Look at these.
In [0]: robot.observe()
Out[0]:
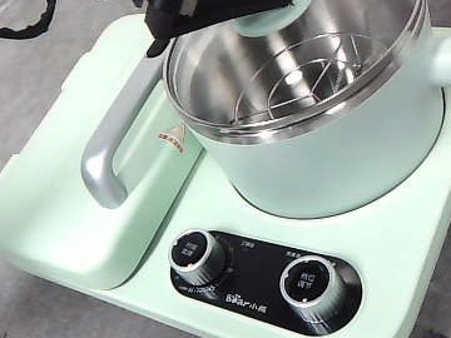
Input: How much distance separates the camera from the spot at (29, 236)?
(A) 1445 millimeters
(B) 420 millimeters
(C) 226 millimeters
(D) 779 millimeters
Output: B
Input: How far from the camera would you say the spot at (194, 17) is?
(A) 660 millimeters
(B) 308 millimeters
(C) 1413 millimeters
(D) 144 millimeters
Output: B
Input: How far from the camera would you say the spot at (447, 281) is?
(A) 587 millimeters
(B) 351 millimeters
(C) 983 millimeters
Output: B
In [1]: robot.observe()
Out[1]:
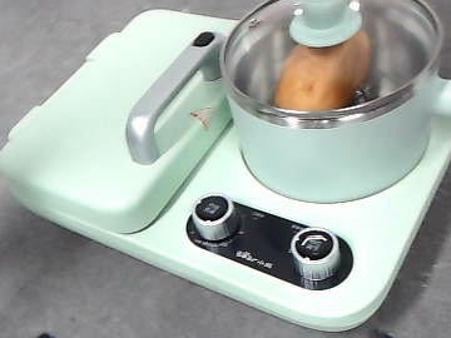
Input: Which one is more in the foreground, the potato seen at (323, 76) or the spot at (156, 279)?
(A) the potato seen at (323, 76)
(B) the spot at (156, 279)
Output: A
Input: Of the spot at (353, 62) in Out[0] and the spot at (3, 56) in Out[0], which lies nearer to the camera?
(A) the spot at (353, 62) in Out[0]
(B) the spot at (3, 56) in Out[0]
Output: A
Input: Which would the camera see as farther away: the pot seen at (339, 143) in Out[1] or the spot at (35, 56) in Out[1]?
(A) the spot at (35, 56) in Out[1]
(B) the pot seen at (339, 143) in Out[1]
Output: A
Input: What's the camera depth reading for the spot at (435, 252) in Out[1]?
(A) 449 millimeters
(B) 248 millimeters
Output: A
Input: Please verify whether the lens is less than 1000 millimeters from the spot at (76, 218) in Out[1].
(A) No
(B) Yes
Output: B
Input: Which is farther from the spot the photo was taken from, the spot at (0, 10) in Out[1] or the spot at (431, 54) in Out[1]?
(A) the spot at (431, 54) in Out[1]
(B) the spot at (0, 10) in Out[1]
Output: B
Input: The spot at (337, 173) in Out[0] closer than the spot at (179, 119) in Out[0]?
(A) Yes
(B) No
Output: A
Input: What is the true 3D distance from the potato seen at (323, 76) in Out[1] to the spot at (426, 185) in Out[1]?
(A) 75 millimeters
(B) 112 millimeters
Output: B
